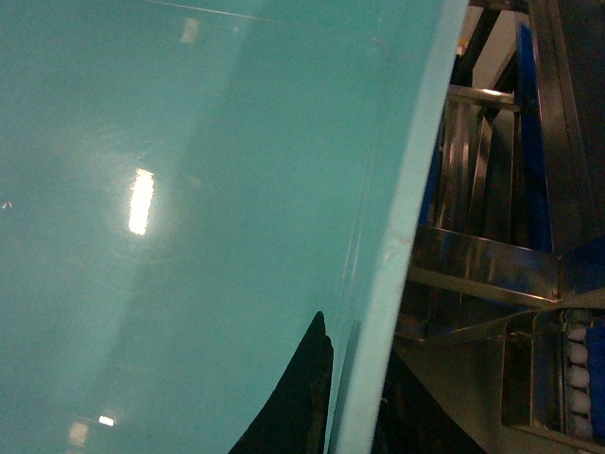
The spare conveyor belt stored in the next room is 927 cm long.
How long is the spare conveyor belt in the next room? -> The spare conveyor belt is 927 cm long.
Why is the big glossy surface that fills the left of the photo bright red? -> It isn't red; the big glossy surface is pale teal.
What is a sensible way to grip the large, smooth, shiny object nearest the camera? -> Firmly by its edge, without scratching it
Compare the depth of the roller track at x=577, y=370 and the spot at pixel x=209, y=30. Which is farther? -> The roller track at x=577, y=370
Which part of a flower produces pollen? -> The anther
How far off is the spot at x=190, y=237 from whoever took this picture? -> ~0.156 m
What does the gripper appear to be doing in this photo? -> It seems to be gripping or reaching for the rim of a large, smooth object near a metal rack.
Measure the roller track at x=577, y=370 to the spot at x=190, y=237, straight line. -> ~0.685 m
